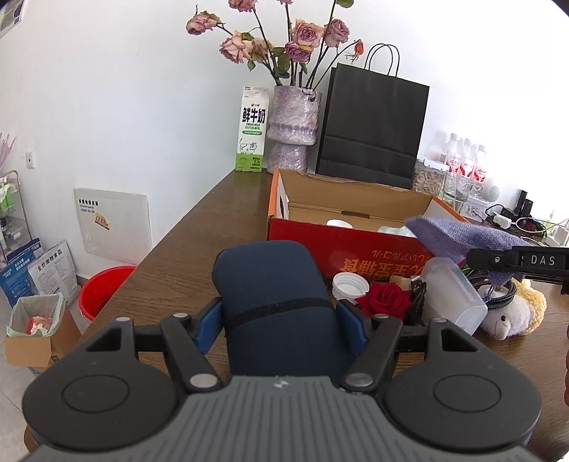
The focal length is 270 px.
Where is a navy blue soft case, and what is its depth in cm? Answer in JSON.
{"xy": [270, 284], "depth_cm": 13.7}
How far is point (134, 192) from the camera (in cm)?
87.8
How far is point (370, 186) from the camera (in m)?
0.484
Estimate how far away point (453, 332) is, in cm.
7.7
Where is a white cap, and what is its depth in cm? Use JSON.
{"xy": [350, 284], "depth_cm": 28.1}
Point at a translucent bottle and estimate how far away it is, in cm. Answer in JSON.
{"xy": [452, 295], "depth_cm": 20.8}
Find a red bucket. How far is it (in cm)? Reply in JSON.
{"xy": [103, 288], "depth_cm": 89.2}
